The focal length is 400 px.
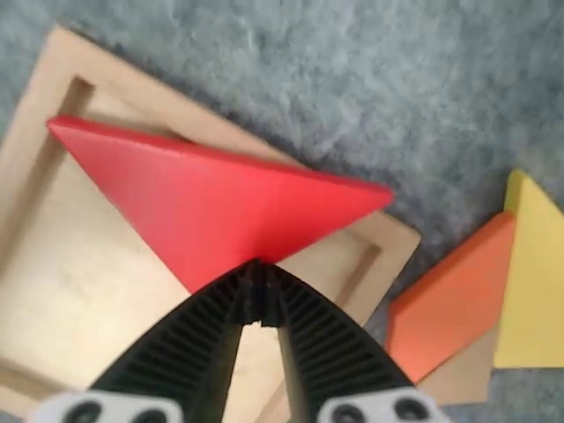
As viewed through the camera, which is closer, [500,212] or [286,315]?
[286,315]

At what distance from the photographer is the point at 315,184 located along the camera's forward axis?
0.358 ft

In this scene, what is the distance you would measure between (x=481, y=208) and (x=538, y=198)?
0.61 inches

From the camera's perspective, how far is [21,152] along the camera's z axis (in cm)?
11.6

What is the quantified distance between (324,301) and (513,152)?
0.074 meters

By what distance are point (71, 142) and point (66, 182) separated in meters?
0.017

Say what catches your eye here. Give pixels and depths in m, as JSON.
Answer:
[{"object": "square wooden tray", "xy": [35, 168], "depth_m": 0.119}, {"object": "red triangle", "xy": [212, 212], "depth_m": 0.116}]

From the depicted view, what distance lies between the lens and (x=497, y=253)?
0.402 feet

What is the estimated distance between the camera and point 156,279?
0.131 metres

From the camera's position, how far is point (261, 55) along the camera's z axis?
113 millimetres

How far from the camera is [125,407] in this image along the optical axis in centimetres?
7.0

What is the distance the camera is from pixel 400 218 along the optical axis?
0.126 metres

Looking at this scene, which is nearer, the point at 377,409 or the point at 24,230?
the point at 377,409

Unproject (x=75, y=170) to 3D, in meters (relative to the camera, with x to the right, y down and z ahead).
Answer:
(-0.061, -0.011, 0.120)

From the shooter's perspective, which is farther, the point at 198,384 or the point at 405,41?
the point at 405,41

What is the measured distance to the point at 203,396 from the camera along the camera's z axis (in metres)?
0.078

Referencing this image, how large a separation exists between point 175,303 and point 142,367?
0.052 metres

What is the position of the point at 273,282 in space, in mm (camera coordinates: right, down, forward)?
(-1, 21, 108)
